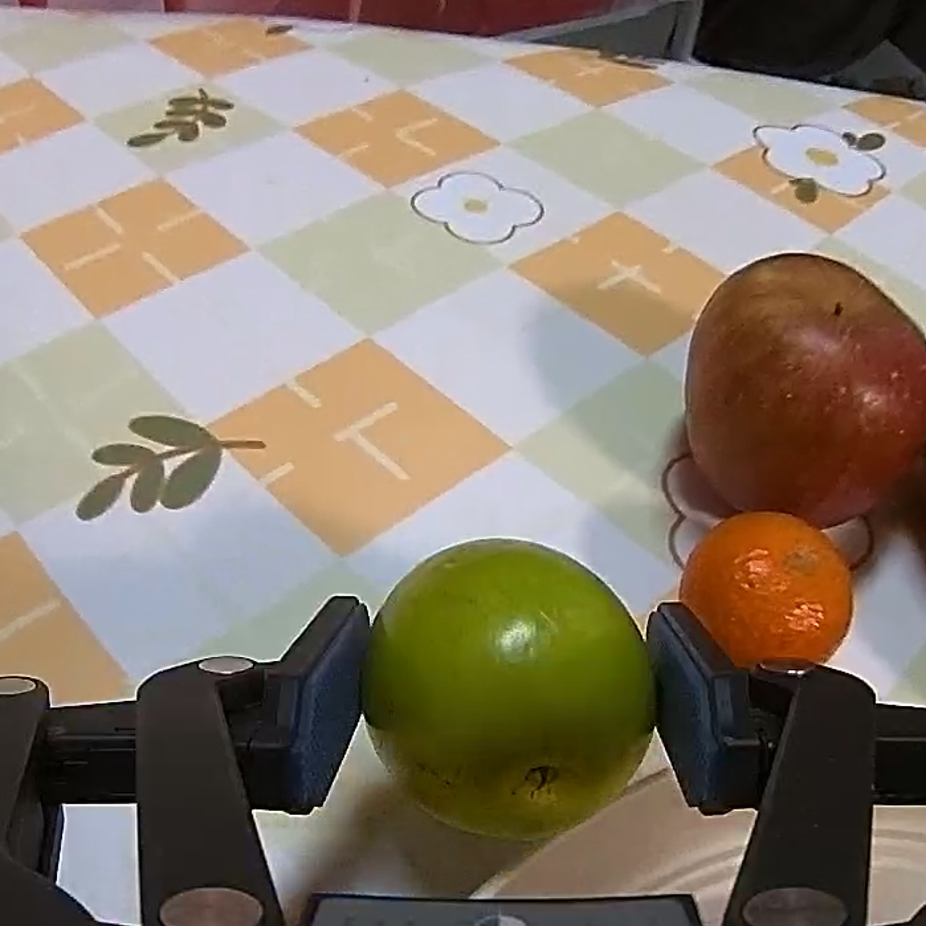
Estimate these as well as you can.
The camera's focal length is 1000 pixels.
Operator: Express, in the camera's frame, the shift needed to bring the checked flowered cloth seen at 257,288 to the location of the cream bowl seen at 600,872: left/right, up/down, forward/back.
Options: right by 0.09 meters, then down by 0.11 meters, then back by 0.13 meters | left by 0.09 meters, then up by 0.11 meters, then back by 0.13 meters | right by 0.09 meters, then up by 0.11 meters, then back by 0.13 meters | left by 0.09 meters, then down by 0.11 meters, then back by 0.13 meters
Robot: right by 0.09 meters, then down by 0.11 meters, then back by 0.13 meters
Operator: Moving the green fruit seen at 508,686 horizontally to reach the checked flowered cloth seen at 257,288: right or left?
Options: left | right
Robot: left
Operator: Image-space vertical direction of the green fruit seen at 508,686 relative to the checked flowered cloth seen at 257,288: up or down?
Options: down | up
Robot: down
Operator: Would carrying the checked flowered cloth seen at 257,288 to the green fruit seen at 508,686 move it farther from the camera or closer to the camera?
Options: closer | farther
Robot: closer
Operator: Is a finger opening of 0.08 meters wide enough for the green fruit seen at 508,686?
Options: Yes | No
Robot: Yes
